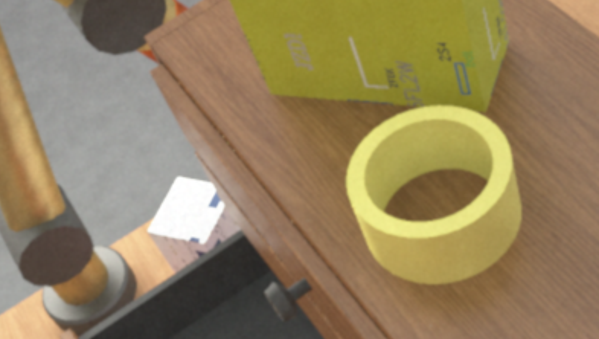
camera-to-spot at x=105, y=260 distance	4 feet.
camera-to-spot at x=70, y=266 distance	4 feet.
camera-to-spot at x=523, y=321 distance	2 feet.
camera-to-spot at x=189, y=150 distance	8 feet.
